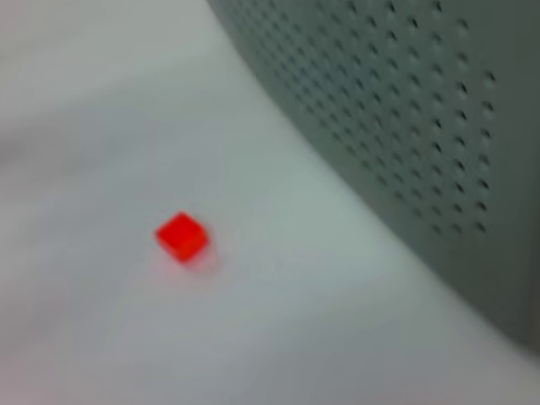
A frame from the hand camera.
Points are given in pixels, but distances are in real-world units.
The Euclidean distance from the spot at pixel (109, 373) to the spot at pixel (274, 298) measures 0.069 m.
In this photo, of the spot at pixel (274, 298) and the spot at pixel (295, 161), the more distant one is the spot at pixel (295, 161).
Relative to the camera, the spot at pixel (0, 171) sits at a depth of 0.375 m.
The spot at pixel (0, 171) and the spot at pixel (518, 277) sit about 0.261 m from each other.
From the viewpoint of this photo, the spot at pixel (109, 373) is 0.288 m away.
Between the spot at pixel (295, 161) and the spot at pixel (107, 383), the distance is 0.128 m.
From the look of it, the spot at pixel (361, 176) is 0.299 m from the camera.
